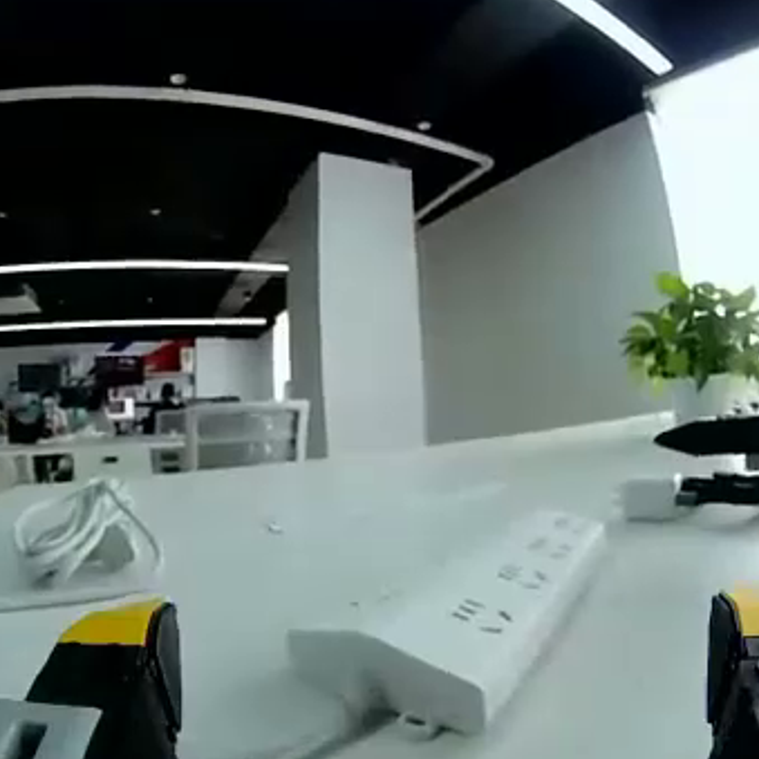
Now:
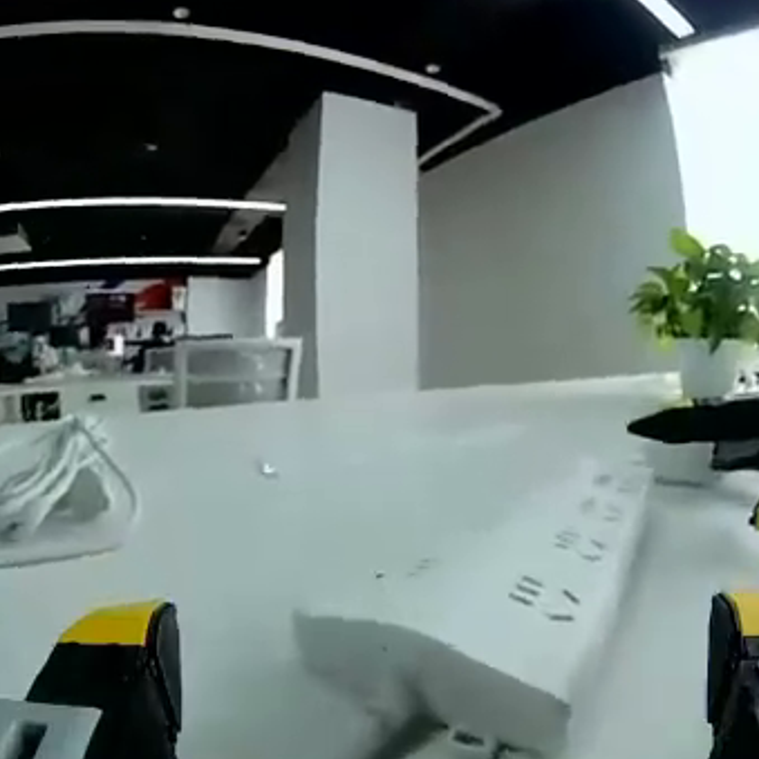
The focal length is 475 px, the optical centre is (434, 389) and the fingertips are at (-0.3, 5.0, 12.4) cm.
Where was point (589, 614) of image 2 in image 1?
[519, 629]
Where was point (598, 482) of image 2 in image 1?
[557, 524]
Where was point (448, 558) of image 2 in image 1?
[411, 588]
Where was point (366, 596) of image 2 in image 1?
[344, 618]
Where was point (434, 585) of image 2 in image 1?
[396, 608]
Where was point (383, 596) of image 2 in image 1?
[357, 617]
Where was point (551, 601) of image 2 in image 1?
[486, 618]
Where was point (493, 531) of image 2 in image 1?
[451, 565]
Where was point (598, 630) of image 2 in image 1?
[528, 641]
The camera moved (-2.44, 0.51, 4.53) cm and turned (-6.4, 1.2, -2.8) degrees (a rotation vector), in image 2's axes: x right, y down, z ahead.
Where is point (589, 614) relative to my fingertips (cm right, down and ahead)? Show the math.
Same point in image 1: (519, 629)
Lens distortion: too large to triangulate
Depth ≈ 13.4 cm
Right of the camera ≈ 5.0 cm
Down from the camera ≈ 7.2 cm
Offset = (right, down, depth) - fingertips = (5.0, 7.2, 13.4) - (-0.3, 5.0, 12.4) = (5.3, 2.2, 1.0) cm
Would the fingertips close on that exact spot? no
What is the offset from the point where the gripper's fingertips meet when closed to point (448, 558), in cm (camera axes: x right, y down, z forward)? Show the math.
Same point in image 1: (411, 588)
Lens distortion: too large to triangulate
Depth ≈ 16.7 cm
Right of the camera ≈ 0.5 cm
Down from the camera ≈ 6.2 cm
Offset = (right, down, depth) - fingertips = (0.5, 6.2, 16.7) - (-0.3, 5.0, 12.4) = (0.8, 1.2, 4.3) cm
Would the fingertips close on that exact spot? no
